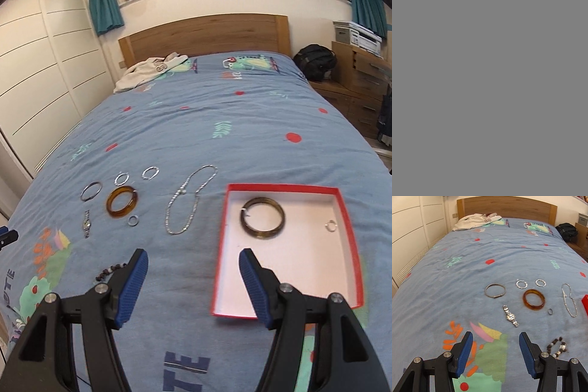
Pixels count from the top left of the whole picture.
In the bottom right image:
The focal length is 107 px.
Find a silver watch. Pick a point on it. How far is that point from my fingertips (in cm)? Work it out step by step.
Where the fingertips would meet: pixel (495, 334), depth ≈ 13.1 cm
Silver watch: pixel (511, 318), depth ≈ 29.3 cm
Forward = object depth − fingertip depth = 29.3 − 13.1 = 16.2 cm
Right of the fingertips ≈ 4.4 cm
Down from the fingertips ≈ -0.3 cm
Distance = √(forward² + right² + down²) = √(16.2² + 4.4² + (-0.3)²) = 16.8 cm
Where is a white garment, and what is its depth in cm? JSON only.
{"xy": [476, 221], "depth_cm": 96.2}
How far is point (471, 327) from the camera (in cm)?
27.5
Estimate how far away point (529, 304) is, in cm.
31.2
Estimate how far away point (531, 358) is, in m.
0.075
